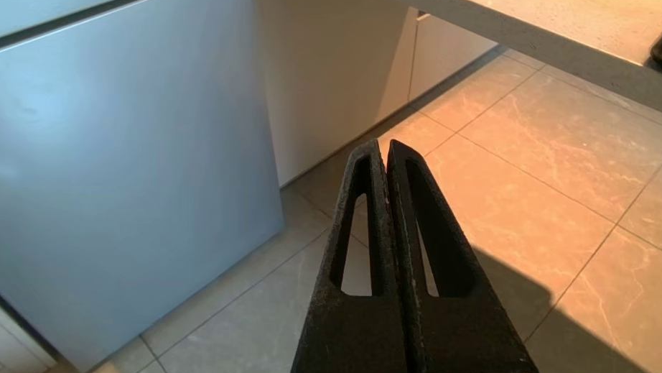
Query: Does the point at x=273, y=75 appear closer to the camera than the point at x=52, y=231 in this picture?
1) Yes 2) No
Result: 2
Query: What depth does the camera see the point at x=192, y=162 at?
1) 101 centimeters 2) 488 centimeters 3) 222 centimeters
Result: 1
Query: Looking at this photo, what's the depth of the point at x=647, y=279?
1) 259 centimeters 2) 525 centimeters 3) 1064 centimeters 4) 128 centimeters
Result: 4
